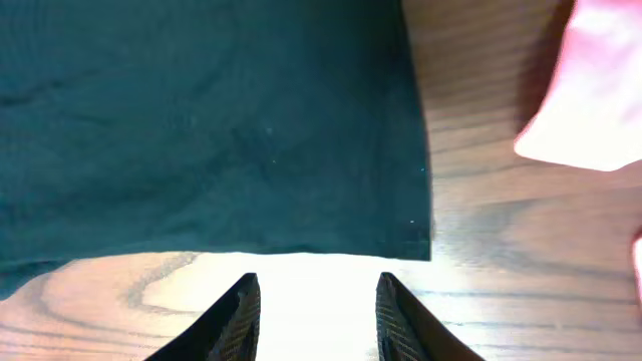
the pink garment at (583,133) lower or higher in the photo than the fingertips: higher
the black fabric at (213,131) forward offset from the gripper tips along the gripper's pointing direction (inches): 3.8
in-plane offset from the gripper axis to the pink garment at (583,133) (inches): right by 4.1; up by 1.4
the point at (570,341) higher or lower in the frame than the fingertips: lower
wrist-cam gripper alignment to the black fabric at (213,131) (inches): left by 2.2; up by 0.9
